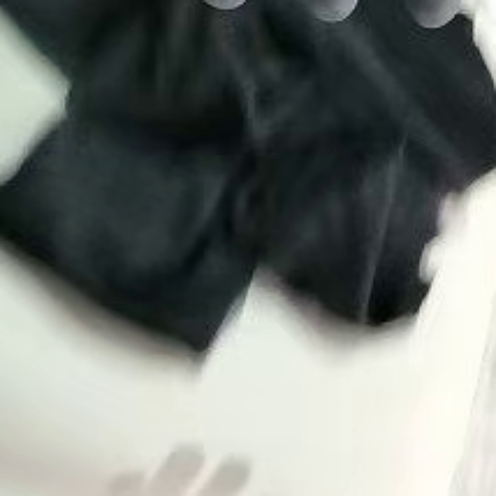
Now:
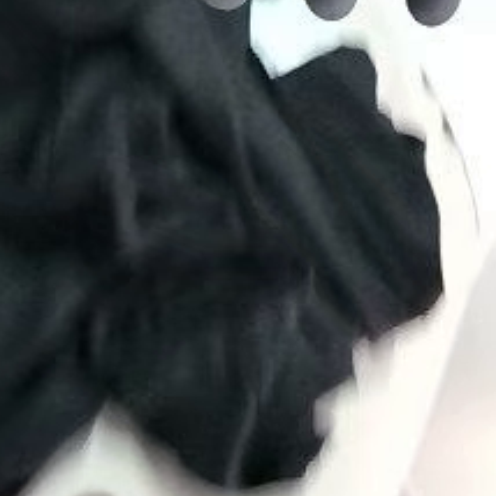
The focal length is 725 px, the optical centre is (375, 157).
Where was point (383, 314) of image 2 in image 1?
[463, 168]
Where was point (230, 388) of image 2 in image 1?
[352, 241]
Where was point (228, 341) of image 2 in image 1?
[344, 204]
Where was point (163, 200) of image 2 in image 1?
[273, 92]
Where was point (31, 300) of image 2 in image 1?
[185, 188]
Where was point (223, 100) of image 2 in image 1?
out of view
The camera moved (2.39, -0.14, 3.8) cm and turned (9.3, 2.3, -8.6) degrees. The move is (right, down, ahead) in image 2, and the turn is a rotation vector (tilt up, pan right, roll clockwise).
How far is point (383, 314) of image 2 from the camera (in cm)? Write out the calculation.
In image 1: (463, 168)
Lens distortion: small
Without the rotation = (463, 168) rotated by (-9.3, -2.3, 8.6) degrees = (423, 297)
Disparity in x = 423 - 383 = 40 px
Pixels from centre = 423 - 375 = 48 px
Depth = (focal length * move right - pixels from centre * move ahead) / disparity = (725 * 2.39 - 48 * 3.8) / 40 = (1732.75 - 182.4) / 40 = 1550.35 / 40 = 38.8 cm
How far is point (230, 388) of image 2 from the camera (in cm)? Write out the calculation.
In image 1: (352, 241)
Lens distortion: small
Without the rotation = (352, 241) rotated by (-9.3, -2.3, 8.6) degrees = (300, 357)
Disparity in x = 300 - 230 = 70 px
Pixels from centre = 300 - 375 = -75 px
Depth = (focal length * move right - pixels from centre * move ahead) / disparity = (725 * 2.39 - (-75) * 3.8) / 70 = (1732.75 - (-285)) / 70 = 2017.75 / 70 = 28.8 cm
